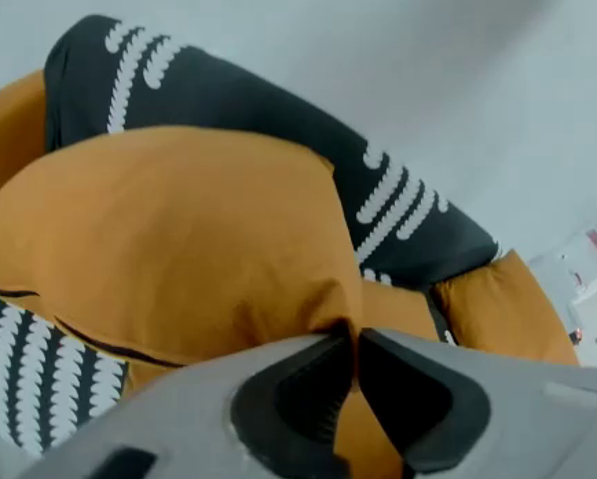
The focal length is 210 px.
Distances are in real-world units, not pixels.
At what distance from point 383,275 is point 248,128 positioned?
55.7cm

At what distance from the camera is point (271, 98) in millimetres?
352

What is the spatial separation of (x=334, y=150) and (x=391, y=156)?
152mm

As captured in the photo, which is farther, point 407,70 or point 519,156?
point 519,156

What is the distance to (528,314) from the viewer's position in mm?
391

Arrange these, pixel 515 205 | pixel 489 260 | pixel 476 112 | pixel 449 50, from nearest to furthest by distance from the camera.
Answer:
pixel 449 50 < pixel 476 112 < pixel 515 205 < pixel 489 260

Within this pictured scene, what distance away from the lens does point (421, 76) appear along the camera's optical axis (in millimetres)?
295

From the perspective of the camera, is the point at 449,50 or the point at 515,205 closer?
the point at 449,50

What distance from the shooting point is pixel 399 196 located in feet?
1.49

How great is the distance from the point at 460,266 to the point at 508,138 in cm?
48.5

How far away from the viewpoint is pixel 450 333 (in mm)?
564

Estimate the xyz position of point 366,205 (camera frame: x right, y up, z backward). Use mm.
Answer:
(159, 80, -465)

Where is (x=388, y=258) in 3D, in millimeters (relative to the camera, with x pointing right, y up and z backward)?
(265, -58, -574)

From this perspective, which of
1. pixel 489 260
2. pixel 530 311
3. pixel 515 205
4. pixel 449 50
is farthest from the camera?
pixel 489 260

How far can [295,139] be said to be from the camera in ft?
1.27

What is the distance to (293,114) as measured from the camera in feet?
1.20

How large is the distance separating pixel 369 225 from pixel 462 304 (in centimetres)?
47.2

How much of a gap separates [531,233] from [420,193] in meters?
0.74

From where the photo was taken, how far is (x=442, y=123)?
357mm

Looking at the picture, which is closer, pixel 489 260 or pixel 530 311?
pixel 530 311

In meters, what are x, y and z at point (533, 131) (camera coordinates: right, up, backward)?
(0.620, 0.300, -0.289)

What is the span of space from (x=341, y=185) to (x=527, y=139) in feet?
1.85

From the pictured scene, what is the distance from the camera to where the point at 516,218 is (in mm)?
517
